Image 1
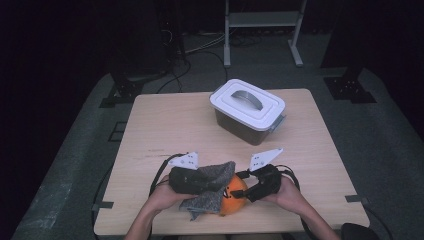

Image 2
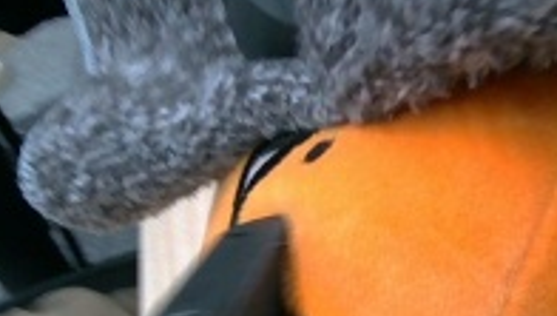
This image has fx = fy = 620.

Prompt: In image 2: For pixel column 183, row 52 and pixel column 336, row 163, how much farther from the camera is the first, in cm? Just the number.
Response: 2.7

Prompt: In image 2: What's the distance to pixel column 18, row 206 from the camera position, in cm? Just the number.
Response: 48.5

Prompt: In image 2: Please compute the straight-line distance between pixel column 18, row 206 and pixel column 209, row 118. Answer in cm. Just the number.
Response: 40.5

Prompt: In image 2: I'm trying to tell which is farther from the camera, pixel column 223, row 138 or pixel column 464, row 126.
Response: pixel column 223, row 138

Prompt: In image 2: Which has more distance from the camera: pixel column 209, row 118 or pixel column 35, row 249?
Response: pixel column 35, row 249

